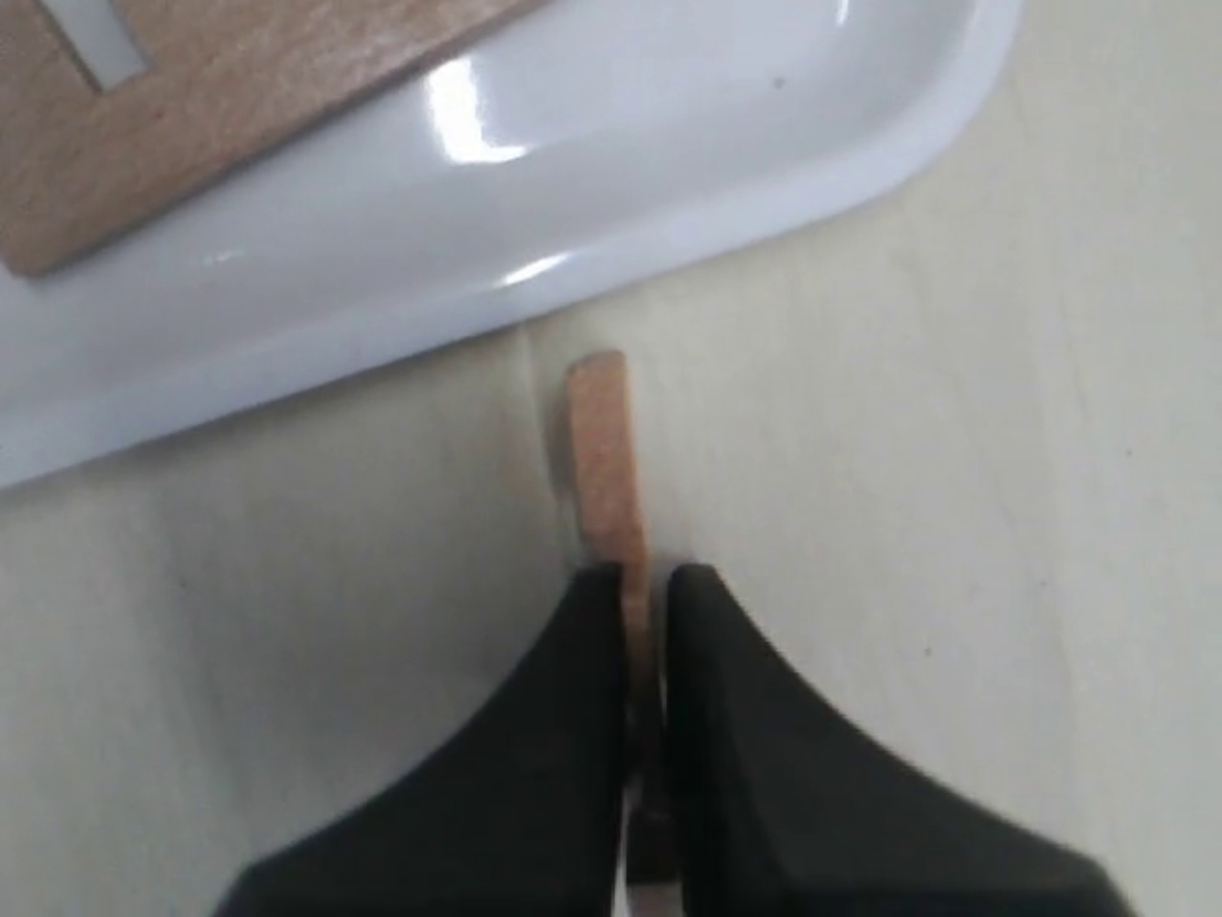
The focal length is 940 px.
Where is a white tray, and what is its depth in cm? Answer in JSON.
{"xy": [617, 142], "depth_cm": 11.7}
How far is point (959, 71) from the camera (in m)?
0.116
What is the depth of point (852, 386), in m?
0.129
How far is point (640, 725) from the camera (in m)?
0.110
